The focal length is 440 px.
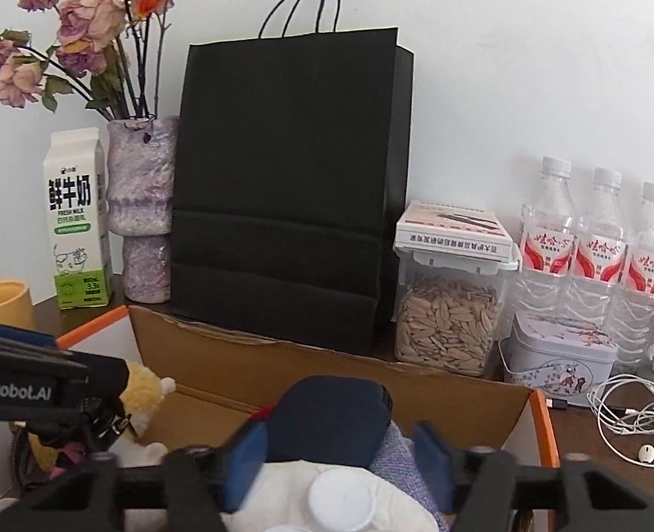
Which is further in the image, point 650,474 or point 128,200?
point 128,200

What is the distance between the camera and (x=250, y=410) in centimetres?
32.3

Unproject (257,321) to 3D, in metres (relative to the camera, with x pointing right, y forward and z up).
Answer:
(-0.078, 0.480, -0.061)

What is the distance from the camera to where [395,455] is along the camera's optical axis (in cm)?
19.9

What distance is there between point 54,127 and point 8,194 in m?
0.238

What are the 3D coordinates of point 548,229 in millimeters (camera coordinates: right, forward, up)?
(230, 416, 44)

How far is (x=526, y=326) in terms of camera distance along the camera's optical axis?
384 mm

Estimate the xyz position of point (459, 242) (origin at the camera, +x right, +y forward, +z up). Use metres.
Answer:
(0.107, 0.345, 0.020)

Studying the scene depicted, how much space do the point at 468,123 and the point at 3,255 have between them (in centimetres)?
100.5

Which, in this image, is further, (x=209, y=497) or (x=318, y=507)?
(x=318, y=507)

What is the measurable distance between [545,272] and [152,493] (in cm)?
43.7

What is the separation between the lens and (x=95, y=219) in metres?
0.495

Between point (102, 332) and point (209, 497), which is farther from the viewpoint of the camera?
point (102, 332)

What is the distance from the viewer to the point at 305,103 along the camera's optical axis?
0.415 m

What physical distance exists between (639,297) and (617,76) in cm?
25.4

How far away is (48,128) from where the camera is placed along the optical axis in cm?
69.4

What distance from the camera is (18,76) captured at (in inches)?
15.74

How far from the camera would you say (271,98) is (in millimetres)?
428

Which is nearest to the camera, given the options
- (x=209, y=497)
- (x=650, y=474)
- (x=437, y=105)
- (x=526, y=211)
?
(x=209, y=497)

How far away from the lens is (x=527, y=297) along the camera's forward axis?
433 mm

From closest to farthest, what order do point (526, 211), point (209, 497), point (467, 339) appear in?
point (209, 497) < point (467, 339) < point (526, 211)

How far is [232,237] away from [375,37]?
0.839 ft

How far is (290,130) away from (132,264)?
0.906 ft
